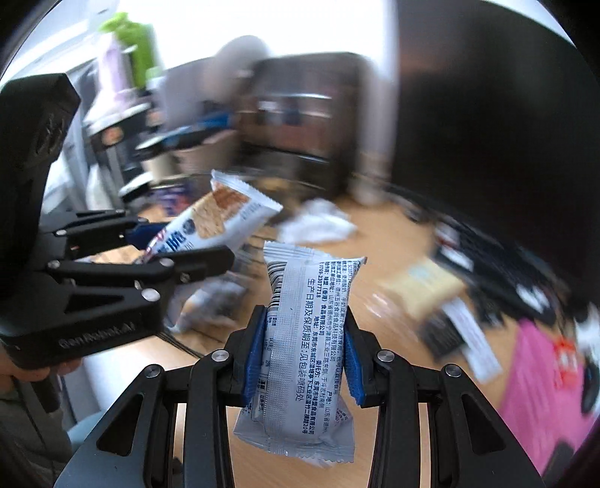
(1) which is nearer, the back-facing snack pack at (x=300, y=349) or the crumpled tissue at (x=319, y=225)
Reply in plain English.
Solution: That would be the back-facing snack pack.
(2) How far away from the viewer does the surface at (x=319, y=400) sit? Reply in plain English.
Solution: 8.9 centimetres or so.
(3) I want to know how far the surface at (x=259, y=83) is from the camera. Reply in plain English.
Solution: The surface at (x=259, y=83) sits about 39.3 centimetres away.
(4) Say the depth of the surface at (x=438, y=379). Reply in plain English.
Solution: Close to 6.5 centimetres.
(5) Seen from the camera, which is farther off, the surface at (x=322, y=427) or the surface at (x=235, y=96)? Reply in plain English.
Solution: My answer is the surface at (x=235, y=96).
